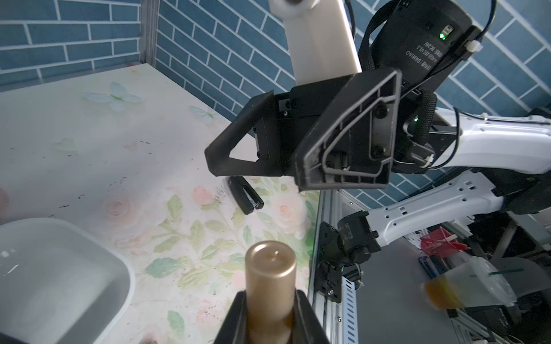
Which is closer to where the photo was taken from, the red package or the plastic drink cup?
the plastic drink cup
